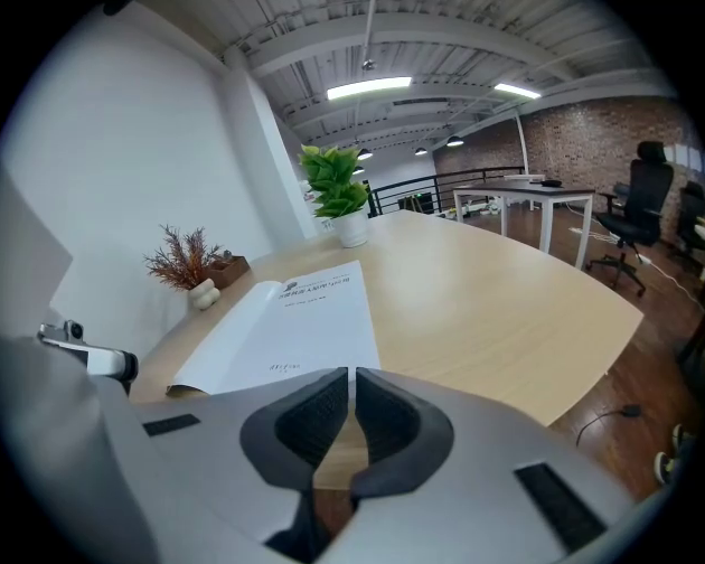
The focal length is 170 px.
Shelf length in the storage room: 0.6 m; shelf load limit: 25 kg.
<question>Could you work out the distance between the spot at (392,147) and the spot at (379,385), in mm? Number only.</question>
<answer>5898</answer>
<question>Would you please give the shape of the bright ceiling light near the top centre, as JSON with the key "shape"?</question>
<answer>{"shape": "rectangular"}</answer>
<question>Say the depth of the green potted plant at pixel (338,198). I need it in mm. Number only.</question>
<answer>418</answer>
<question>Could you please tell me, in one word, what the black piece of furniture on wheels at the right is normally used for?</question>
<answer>Sitting</answer>
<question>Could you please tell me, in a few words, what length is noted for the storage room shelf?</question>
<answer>0.6 m</answer>
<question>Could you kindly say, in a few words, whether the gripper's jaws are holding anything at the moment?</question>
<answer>No, they are empty</answer>
